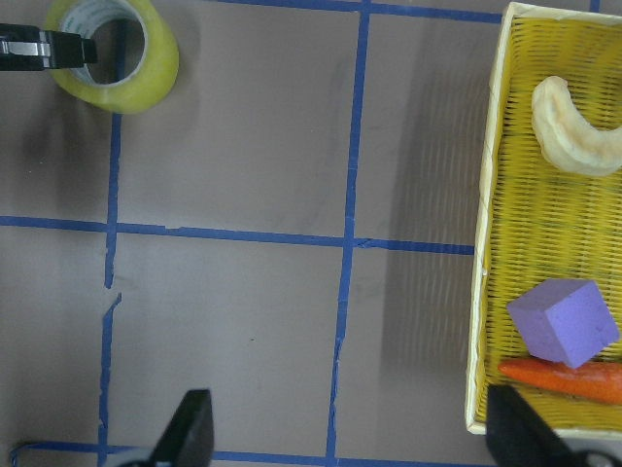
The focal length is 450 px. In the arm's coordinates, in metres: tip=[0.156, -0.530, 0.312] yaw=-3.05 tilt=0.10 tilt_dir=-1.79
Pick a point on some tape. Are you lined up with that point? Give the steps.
Tape: at (146, 87)
Going straight down, the gripper lands at: (318, 289)
Gap right in the picture: about -0.159 m
Gap up in the picture: about 0.199 m
Picture right, in the arm's axes = (cos(yaw), sin(yaw)) = (cos(-3.05), sin(-3.05)) = (-0.996, -0.091)
Picture up, in the arm's axes = (-sin(yaw), cos(yaw)) = (0.091, -0.996)
Move = gap right * picture right + gap up * picture up = -0.159 * (-0.996, -0.091) + 0.199 * (0.091, -0.996) = (0.176, -0.184) m
Target = tip + move = (0.156, -0.530) + (0.176, -0.184) = (0.332, -0.714) m
Length of the move = sqrt(0.176^2 + (-0.184)^2) = 0.255 m
Lined up (within 0.02 m)? 0.255 >= 0.02, so no
